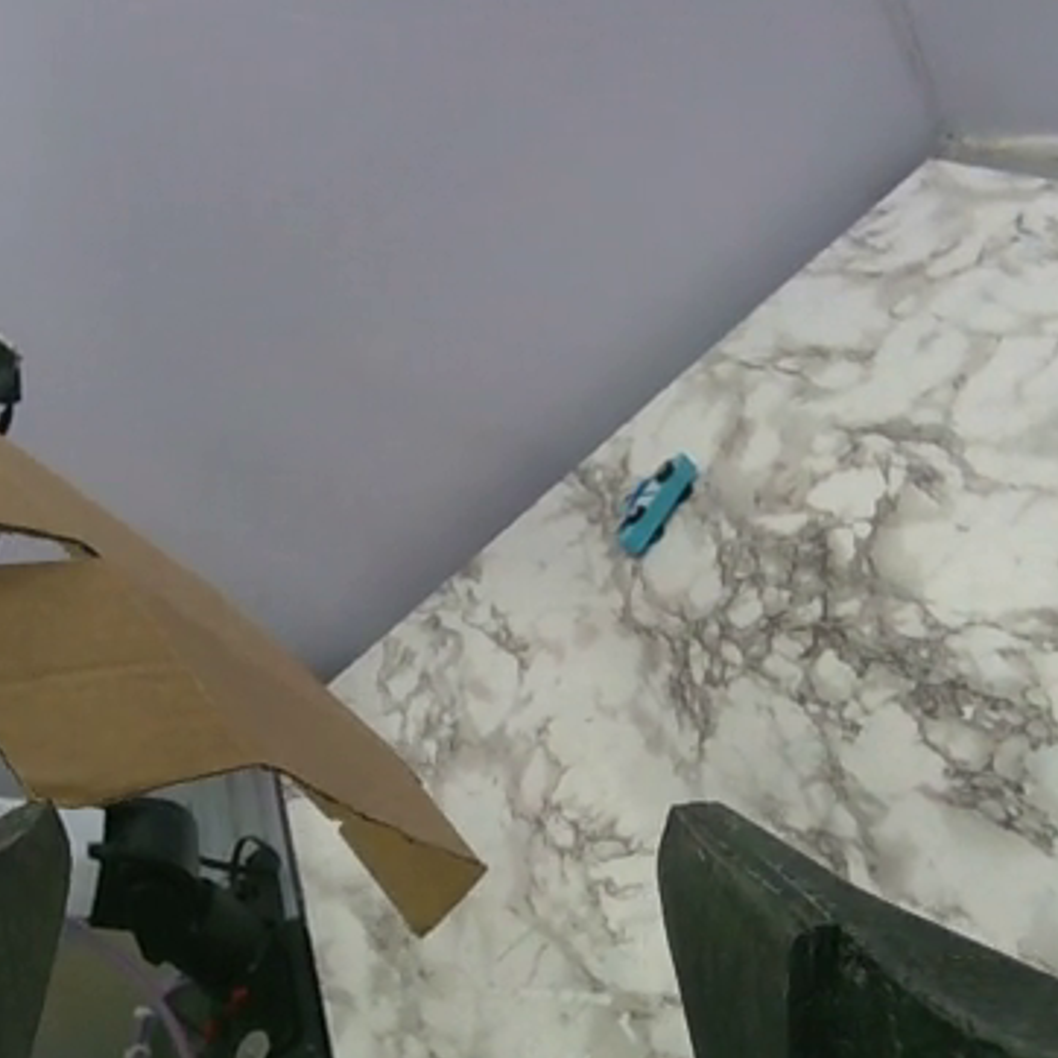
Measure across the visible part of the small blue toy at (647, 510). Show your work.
Actual size ~ 7.8 cm
Endpoints: (623, 545), (686, 457)
Size in pixels = sqrt((686 - 623)**2 + (545 - 457)**2) = 108 px
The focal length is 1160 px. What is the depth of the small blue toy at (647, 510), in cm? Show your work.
Depth = focal length * actual size / size in pixels = 1160 * 7.8 / 108 = 83.8 cm
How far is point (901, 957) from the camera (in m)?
0.09
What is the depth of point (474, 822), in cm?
74.6
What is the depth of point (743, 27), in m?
0.85
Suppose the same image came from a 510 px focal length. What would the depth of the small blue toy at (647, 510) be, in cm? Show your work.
Depth = focal length * actual size / size in pixels = 510 * 7.8 / 108 = 36.8 cm
